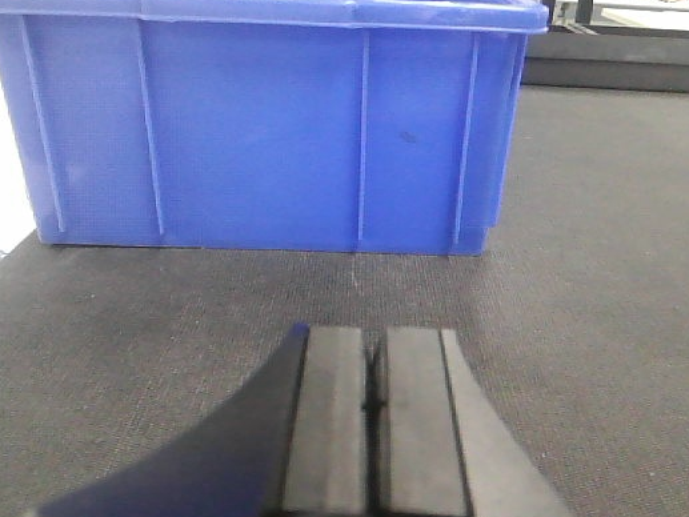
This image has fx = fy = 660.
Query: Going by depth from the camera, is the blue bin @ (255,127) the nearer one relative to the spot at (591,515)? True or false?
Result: False.
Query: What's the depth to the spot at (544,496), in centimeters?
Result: About 7.5 cm.
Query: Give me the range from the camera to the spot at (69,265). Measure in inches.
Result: The depth is 17.4 in.
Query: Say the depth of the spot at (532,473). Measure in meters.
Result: The depth is 0.080 m.
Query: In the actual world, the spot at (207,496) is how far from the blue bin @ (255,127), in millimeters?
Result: The distance is about 371 mm.
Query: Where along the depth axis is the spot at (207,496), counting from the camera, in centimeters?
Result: Around 6.8 cm.
